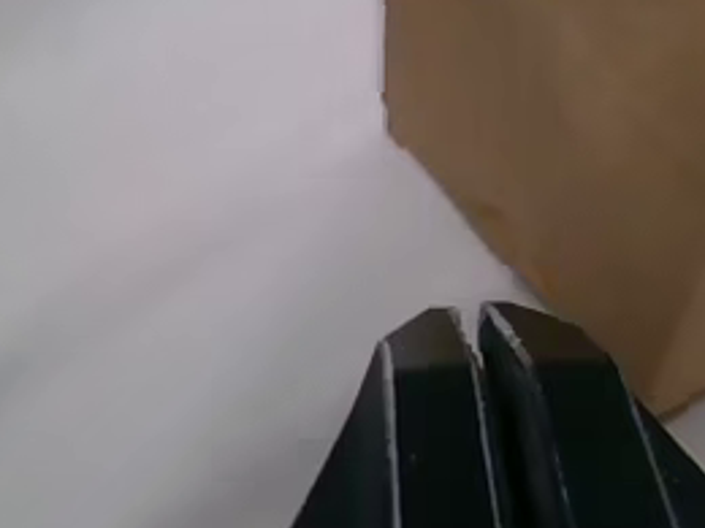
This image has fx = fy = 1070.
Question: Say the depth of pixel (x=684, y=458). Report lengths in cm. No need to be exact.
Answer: around 7 centimeters

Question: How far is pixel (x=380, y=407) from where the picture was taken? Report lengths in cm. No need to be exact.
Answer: around 8 centimeters

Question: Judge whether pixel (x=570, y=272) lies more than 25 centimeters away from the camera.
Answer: no

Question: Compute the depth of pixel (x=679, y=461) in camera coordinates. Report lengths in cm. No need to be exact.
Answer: around 7 centimeters

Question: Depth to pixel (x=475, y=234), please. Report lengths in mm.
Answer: around 209 millimeters

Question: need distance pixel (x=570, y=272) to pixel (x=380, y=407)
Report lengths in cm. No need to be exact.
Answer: around 11 centimeters

